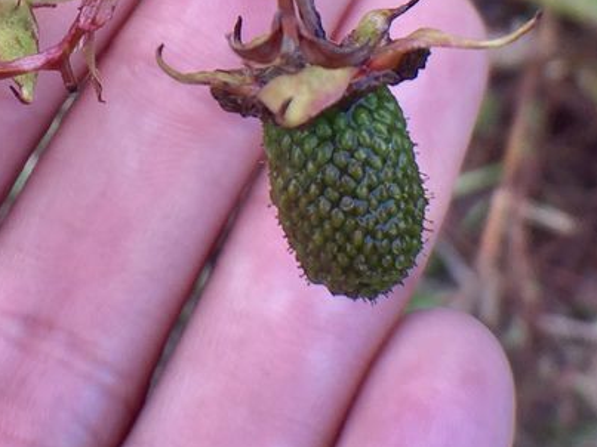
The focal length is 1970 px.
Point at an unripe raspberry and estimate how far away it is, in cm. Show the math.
Position in the image: (350, 194)
Endpoints: (338, 108), (365, 296)
Apparent size = √((365 − 338)² + (296 − 108)²) = 190 px
Actual size ≈ 1.7 cm
Distance from the camera = focal length × actual size ÷ apparent size = 1970 × 1.7 ÷ 190 = 17.6 cm
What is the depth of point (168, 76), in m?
0.254
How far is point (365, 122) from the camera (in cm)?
18.1
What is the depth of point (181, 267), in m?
0.265
